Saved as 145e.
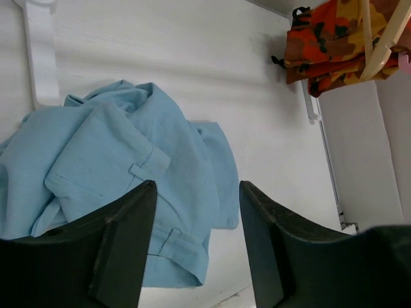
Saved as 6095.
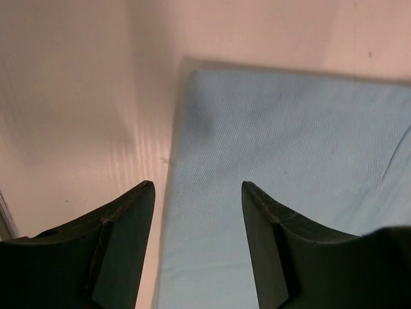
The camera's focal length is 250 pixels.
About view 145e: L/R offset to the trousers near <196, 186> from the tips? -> Left: 1.2 centimetres
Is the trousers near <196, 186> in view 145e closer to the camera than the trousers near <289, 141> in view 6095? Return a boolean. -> False
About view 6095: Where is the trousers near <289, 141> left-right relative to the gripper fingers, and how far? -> Right: 6.9 centimetres
